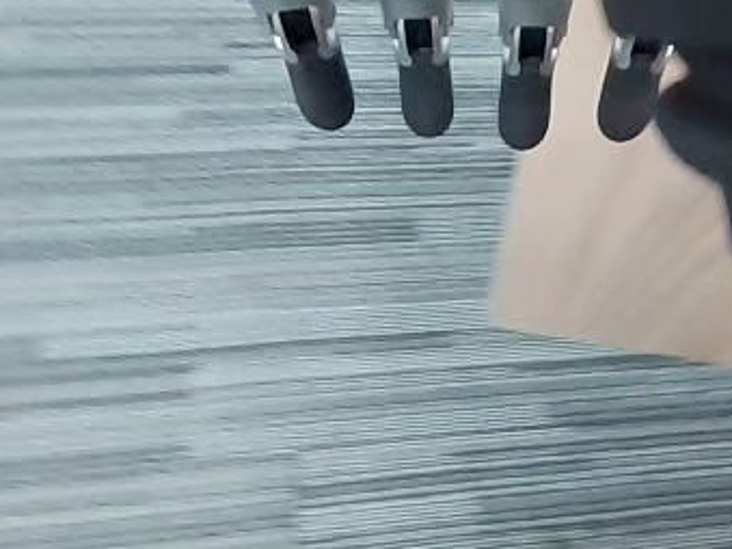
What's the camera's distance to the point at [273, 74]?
27.0 in.
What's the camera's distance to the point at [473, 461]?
21.7 in.
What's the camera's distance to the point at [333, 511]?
20.8 in.
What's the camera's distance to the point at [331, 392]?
22.2 in.
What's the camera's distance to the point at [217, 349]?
22.5 in.
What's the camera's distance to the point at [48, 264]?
23.2 in.
